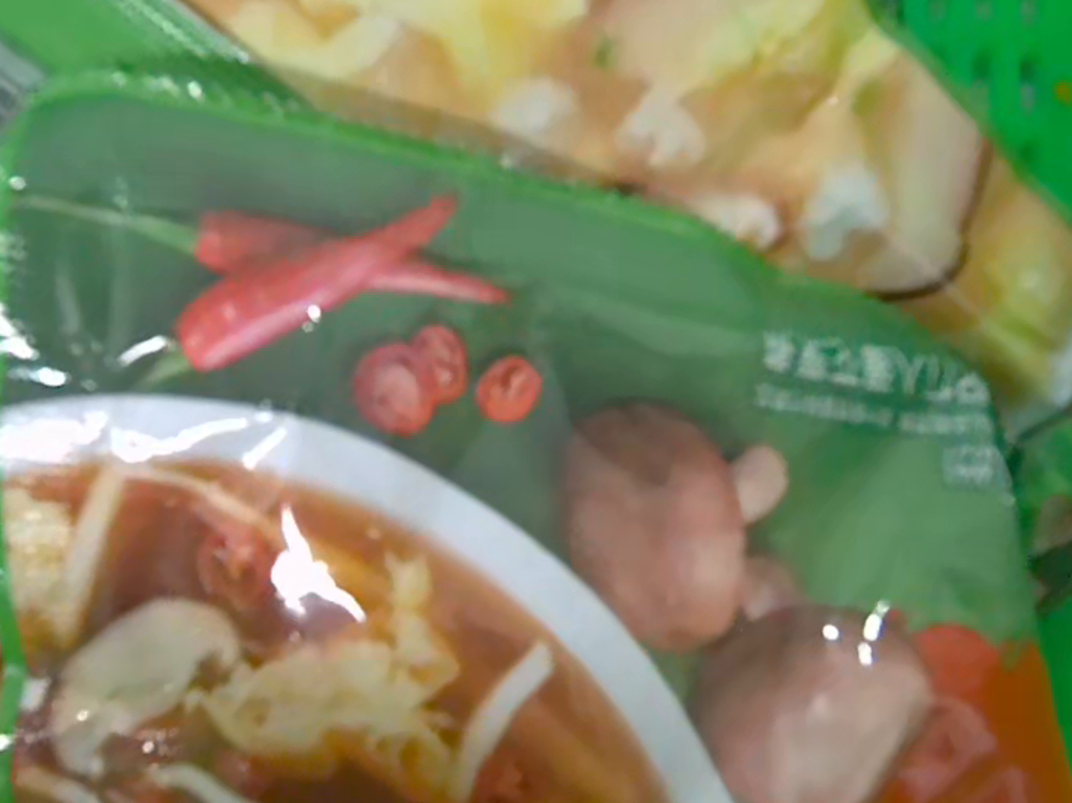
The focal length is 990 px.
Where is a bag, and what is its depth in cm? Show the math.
Position in the image: (294, 357)
Edge pixels: (13, 727), (1052, 704)
Span in the image = √((1052 - 13)² + (727 - 704)²) = 1039 px
Real span ≈ 8.2 cm
Distance from the camera = focal length × real span / span in the image = 990 × 8.2 / 1039 = 7.8 cm
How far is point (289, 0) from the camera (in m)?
0.082
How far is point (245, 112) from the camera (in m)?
0.076
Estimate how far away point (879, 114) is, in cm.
8.6
